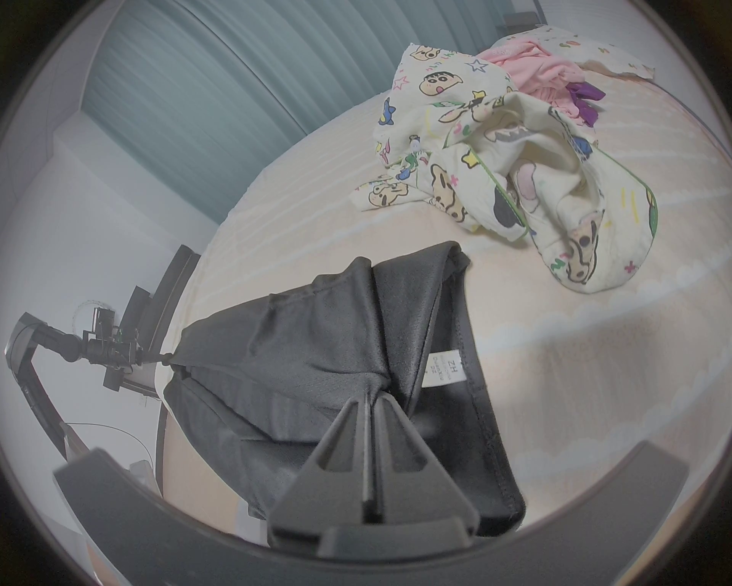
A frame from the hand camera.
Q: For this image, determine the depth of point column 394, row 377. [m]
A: 0.110
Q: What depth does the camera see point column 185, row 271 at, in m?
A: 1.619
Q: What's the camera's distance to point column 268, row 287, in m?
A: 0.274
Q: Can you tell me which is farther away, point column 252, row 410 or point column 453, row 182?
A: point column 252, row 410
